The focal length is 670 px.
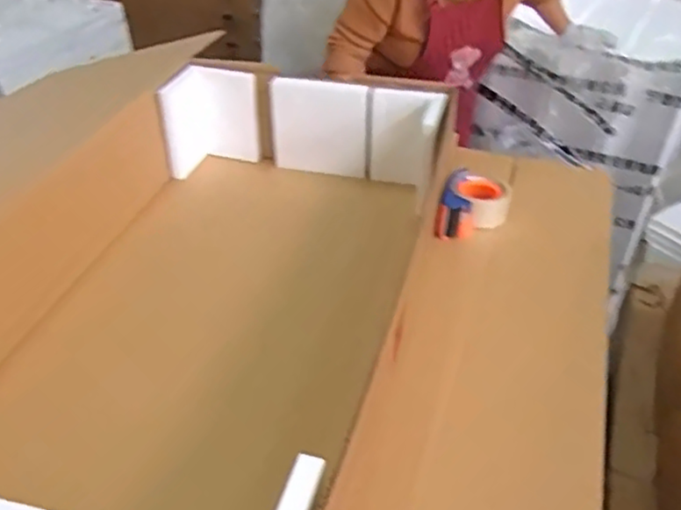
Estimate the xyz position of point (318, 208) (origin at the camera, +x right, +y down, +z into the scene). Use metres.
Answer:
(-0.038, -0.079, 1.131)

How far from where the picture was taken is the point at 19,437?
72.9cm

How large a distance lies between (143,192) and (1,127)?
392mm

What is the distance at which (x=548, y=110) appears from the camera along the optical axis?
1807 millimetres

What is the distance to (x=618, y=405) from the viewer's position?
956mm

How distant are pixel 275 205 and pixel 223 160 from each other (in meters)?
0.201

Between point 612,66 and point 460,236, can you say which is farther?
point 612,66

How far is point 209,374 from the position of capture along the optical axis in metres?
0.777

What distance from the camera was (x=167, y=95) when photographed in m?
1.168

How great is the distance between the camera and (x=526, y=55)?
5.783ft

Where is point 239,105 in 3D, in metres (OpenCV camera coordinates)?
(-0.189, -0.279, 1.250)

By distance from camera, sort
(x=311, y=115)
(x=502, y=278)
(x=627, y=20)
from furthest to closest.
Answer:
1. (x=627, y=20)
2. (x=311, y=115)
3. (x=502, y=278)

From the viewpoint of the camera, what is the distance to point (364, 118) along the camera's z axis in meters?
1.139

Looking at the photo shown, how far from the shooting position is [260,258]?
3.251 ft

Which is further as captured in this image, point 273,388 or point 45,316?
point 45,316

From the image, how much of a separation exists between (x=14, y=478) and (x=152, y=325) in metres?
0.214

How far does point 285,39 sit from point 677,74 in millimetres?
1117

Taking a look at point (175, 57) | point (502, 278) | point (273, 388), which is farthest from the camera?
point (175, 57)

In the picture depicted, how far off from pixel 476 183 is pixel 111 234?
60.1 centimetres

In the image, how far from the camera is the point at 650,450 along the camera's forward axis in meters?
0.875

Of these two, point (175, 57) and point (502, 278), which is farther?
point (175, 57)

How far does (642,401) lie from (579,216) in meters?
0.349

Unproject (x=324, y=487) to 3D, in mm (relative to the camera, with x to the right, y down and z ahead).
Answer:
(-12, 170, 488)
